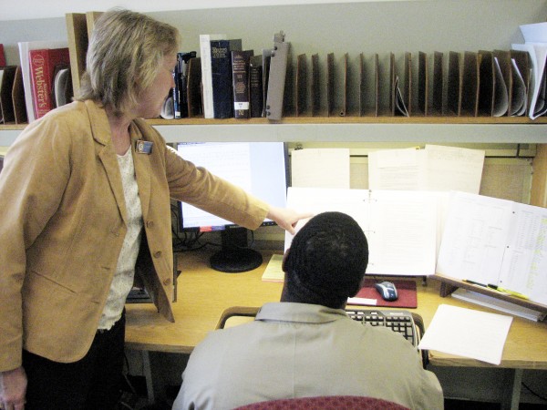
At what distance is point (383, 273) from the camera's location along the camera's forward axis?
5.73 ft

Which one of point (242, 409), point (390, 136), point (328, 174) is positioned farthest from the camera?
point (328, 174)

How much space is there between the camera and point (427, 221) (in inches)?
68.4

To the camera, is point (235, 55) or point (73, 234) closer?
point (73, 234)

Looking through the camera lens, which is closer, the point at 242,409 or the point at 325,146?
the point at 242,409

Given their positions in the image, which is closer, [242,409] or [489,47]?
[242,409]

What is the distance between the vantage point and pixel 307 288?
3.24 feet

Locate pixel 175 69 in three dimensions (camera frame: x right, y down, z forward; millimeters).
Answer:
(-339, -469, 1717)

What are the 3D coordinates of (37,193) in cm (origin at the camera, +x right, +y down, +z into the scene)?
(-51, -2, 107)

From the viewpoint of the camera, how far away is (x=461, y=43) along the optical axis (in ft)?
5.81

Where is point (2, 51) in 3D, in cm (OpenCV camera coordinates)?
(-114, -65, 208)

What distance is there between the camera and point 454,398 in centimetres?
220

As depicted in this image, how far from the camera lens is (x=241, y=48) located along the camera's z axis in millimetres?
1799

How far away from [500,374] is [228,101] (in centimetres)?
162

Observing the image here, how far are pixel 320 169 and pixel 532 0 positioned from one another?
0.93m

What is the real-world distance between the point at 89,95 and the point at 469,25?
51.6 inches

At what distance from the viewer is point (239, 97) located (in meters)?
1.67

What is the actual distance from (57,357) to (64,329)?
0.07 metres

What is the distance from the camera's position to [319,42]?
185 cm

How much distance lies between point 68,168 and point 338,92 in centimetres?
109

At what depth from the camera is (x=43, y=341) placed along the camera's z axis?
3.85ft

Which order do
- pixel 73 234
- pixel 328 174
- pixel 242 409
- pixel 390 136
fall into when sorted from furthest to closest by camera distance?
pixel 328 174, pixel 390 136, pixel 73 234, pixel 242 409

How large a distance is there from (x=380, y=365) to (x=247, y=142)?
1081mm
